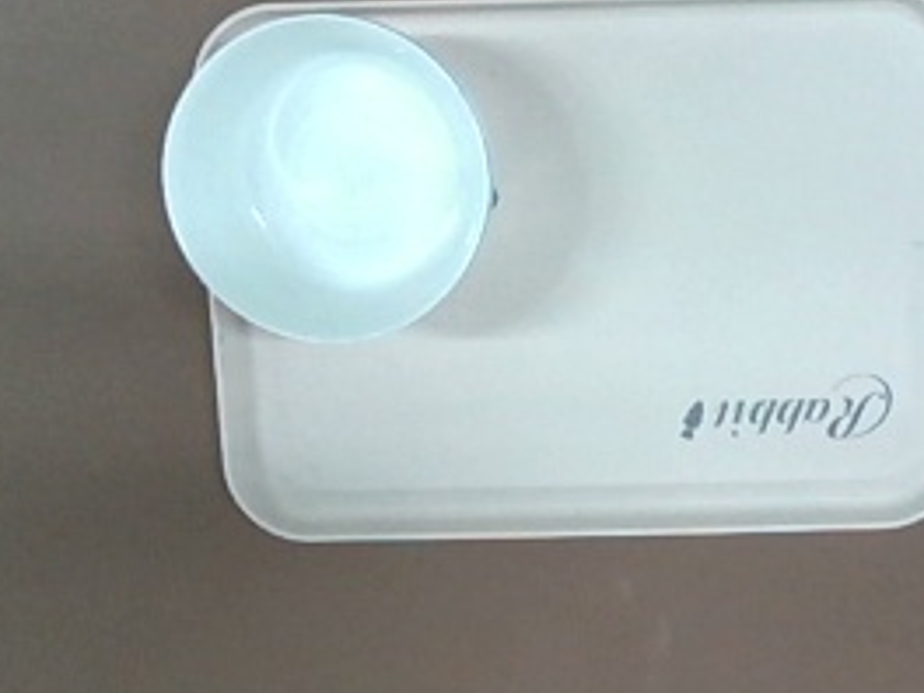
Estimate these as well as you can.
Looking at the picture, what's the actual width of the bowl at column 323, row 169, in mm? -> 116 mm
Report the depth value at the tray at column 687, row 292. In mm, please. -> 554 mm
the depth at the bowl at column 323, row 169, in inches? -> 20.9 in
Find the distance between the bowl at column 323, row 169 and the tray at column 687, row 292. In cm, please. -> 15.3 cm
